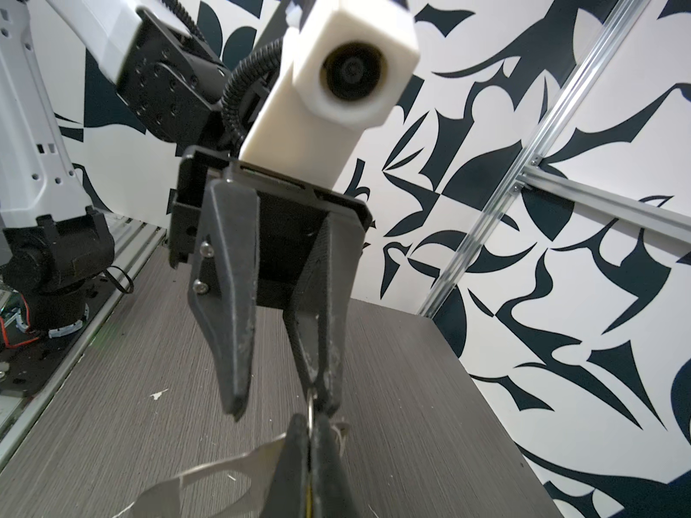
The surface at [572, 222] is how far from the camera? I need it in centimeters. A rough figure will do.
63 cm

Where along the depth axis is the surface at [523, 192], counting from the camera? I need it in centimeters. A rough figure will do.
74 cm

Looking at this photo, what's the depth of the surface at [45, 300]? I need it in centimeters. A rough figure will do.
29 cm

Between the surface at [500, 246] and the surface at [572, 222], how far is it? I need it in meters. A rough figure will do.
0.15 m

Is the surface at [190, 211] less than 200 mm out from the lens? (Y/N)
Y

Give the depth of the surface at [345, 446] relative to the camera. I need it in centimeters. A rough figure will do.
40 cm

